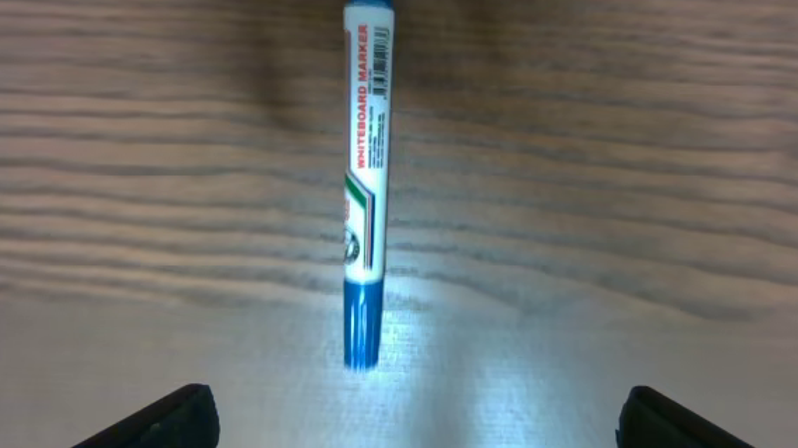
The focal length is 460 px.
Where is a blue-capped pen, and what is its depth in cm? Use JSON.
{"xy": [361, 25], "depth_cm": 14.0}
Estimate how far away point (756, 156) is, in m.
0.169
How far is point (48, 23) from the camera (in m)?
0.155
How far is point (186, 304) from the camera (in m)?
0.188
